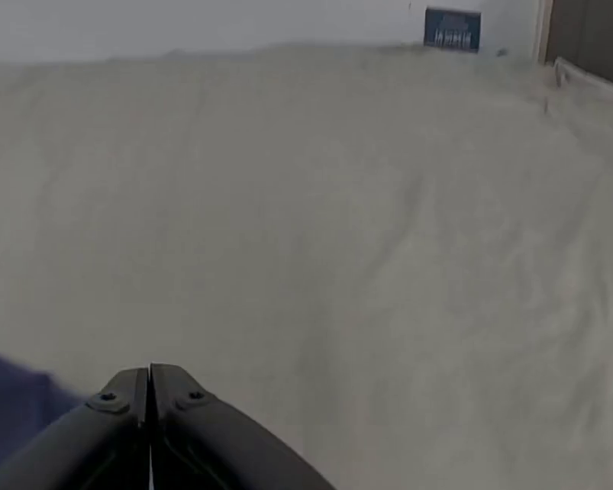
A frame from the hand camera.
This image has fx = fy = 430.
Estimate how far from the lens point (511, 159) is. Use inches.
~21.1in.
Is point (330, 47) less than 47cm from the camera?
Nope.
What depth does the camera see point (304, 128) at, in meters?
~0.565m.
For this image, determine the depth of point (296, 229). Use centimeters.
~38.7cm.
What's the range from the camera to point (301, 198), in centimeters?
~42.5cm.
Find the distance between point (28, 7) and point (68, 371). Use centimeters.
~108.5cm.
